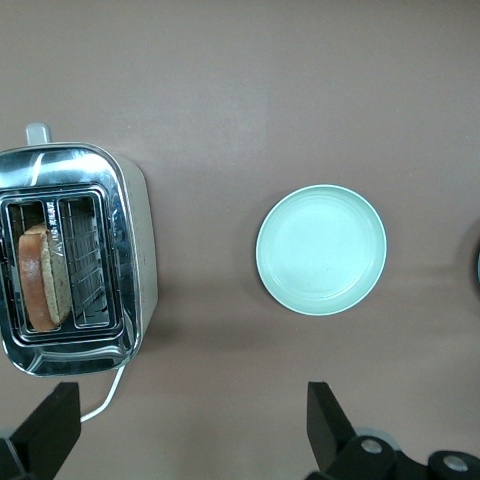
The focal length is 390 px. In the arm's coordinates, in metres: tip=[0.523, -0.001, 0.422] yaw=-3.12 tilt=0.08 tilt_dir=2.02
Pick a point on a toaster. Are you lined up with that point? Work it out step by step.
Toaster: pixel (83, 192)
Going straight down, the gripper lands at: (202, 239)
Gap right in the image ≈ -0.117 m
Gap up in the image ≈ 0.079 m
Image right, in the arm's axes = (cos(yaw), sin(yaw)) = (cos(-3.12), sin(-3.12)) = (-1.000, -0.022)
Image up, in the arm's axes = (-sin(yaw), cos(yaw)) = (0.022, -1.000)
Move = gap right × image right + gap up × image up = -0.117 × (-1.000, -0.022) + 0.079 × (0.022, -1.000) = (0.119, -0.076) m
Goal = tip + move = (0.523, -0.001) + (0.119, -0.076) = (0.642, -0.077) m
Length of the move = √(0.119² + (-0.076)²) = 0.141 m
Lined up (within 0.02 m)? 0.141 ≥ 0.02, so no
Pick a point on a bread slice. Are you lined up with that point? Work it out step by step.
Bread slice: pixel (41, 259)
Going straight down, the gripper lands at: (202, 239)
Gap right in the image ≈ -0.153 m
Gap up in the image ≈ 0.016 m (measured parallel to the ground, though from here the point appears below the landing spot)
Image right, in the arm's axes = (cos(yaw), sin(yaw)) = (cos(-3.12), sin(-3.12)) = (-1.000, -0.022)
Image up, in the arm's axes = (-sin(yaw), cos(yaw)) = (0.022, -1.000)
Move = gap right × image right + gap up × image up = -0.153 × (-1.000, -0.022) + 0.016 × (0.022, -1.000) = (0.153, -0.013) m
Goal = tip + move = (0.523, -0.001) + (0.153, -0.013) = (0.676, -0.014) m
Length of the move = √(0.153² + (-0.013)²) = 0.154 m
Lined up (within 0.02 m)? 0.154 ≥ 0.02, so no
